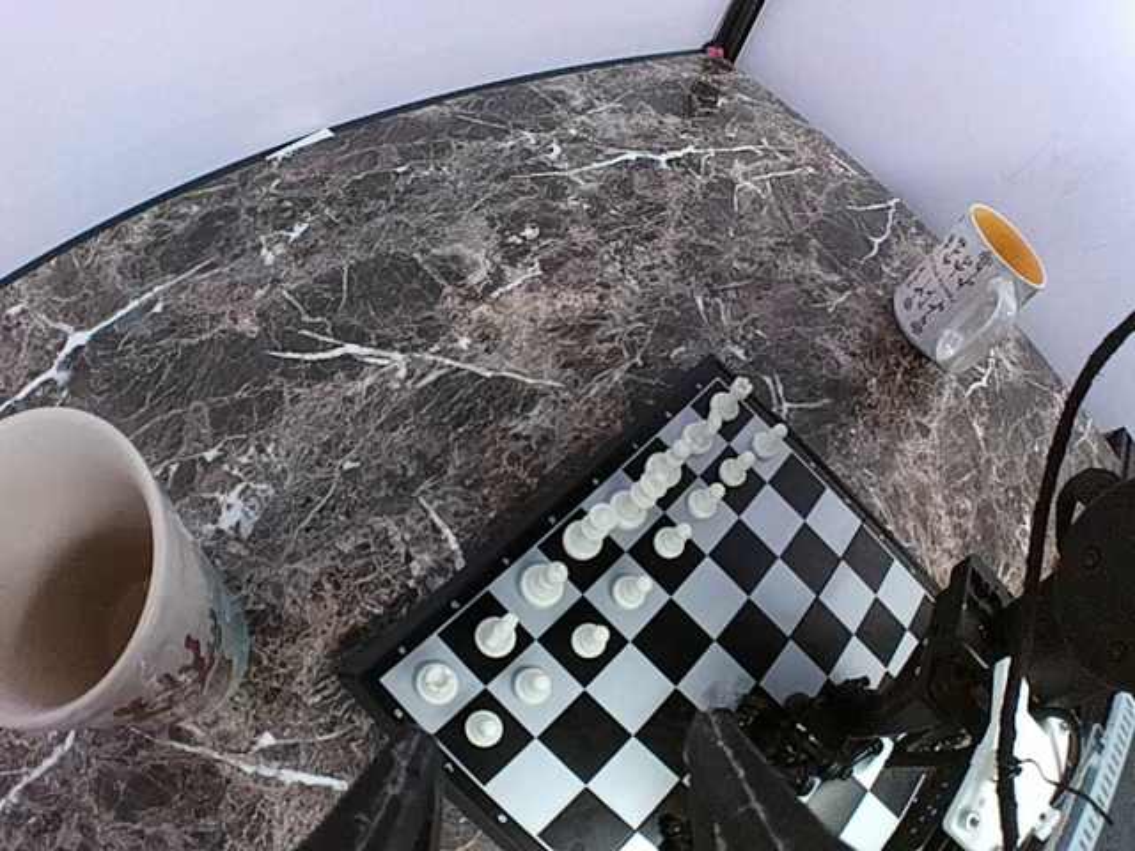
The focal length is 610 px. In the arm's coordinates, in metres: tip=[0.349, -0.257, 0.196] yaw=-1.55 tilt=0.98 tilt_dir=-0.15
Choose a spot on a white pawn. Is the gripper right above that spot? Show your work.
White pawn: at (703, 500)
Where the gripper would land: (468, 752)
Gap right in the image: about 0.115 m
Gap up in the image: about 0.124 m
Image right, in the arm's axes = (cos(yaw), sin(yaw)) = (cos(-1.55), sin(-1.55)) = (0.021, -1.000)
Image up, in the arm's axes = (-sin(yaw), cos(yaw)) = (1.000, 0.021)
Move = gap right * image right + gap up * image up = 0.115 * (0.021, -1.000) + 0.124 * (1.000, 0.021) = (0.126, -0.112) m
Goal = tip + move = (0.349, -0.257) + (0.126, -0.112) = (0.475, -0.369) m
Length of the move = sqrt(0.126^2 + (-0.112)^2) = 0.169 m
Lined up (within 0.02 m)? 0.169 >= 0.02, so no
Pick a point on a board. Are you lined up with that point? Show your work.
Board: at (790, 594)
Where the gripper would land: (468, 752)
Gap right in the image: about 0.167 m
Gap up in the image: about 0.076 m
Image right, in the arm's axes = (cos(yaw), sin(yaw)) = (cos(-1.55), sin(-1.55)) = (0.021, -1.000)
Image up, in the arm's axes = (-sin(yaw), cos(yaw)) = (1.000, 0.021)
Move = gap right * image right + gap up * image up = 0.167 * (0.021, -1.000) + 0.076 * (1.000, 0.021) = (0.080, -0.165) m
Goal = tip + move = (0.349, -0.257) + (0.080, -0.165) = (0.429, -0.422) m
Length of the move = sqrt(0.080^2 + (-0.165)^2) = 0.183 m
Lined up (within 0.02 m)? 0.183 >= 0.02, so no
